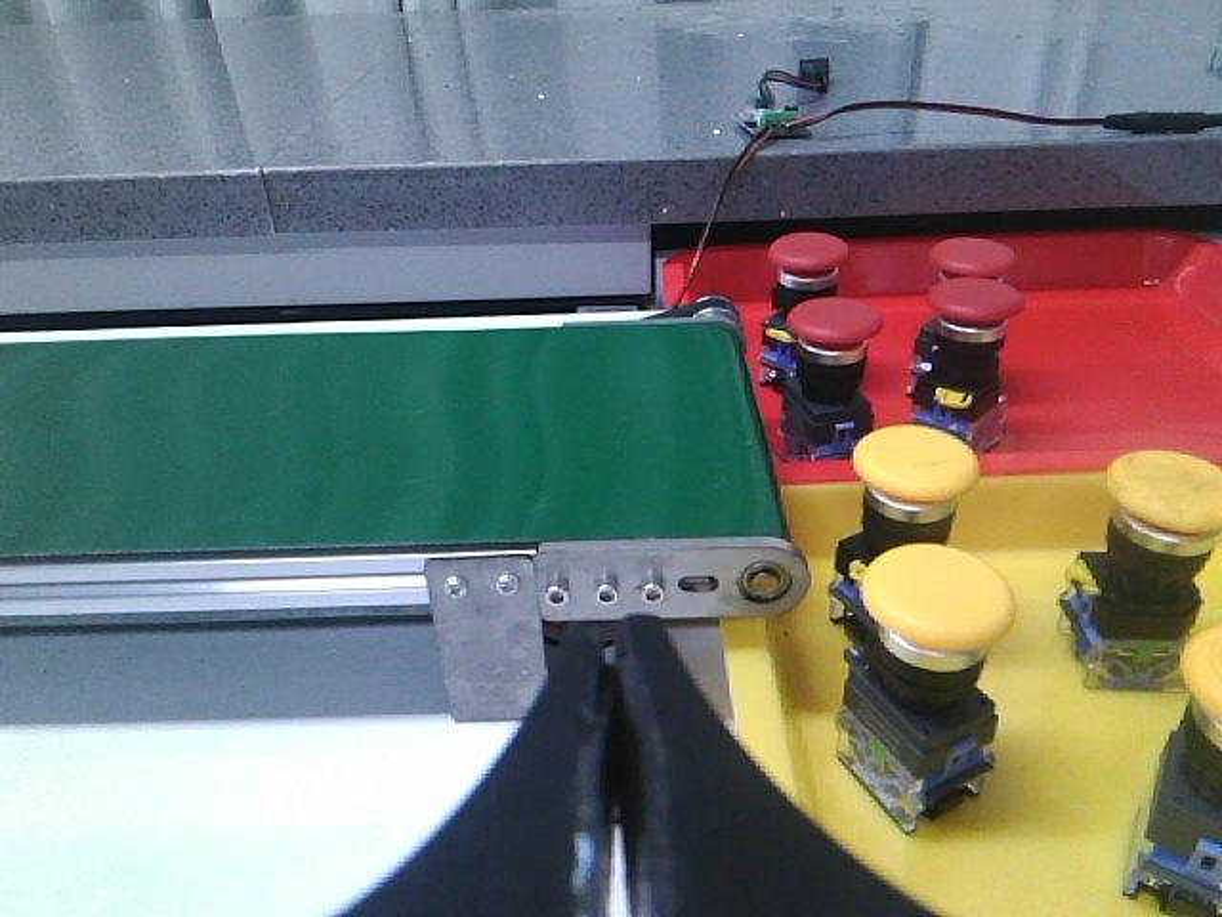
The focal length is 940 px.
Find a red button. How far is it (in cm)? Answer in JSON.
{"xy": [833, 323], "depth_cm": 38.4}
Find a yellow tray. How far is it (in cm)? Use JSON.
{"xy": [1037, 845], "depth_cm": 26.9}
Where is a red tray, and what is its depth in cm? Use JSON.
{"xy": [1114, 348], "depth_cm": 51.2}
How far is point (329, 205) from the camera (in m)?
0.55
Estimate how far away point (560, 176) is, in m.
0.54
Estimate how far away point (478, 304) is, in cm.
60.1
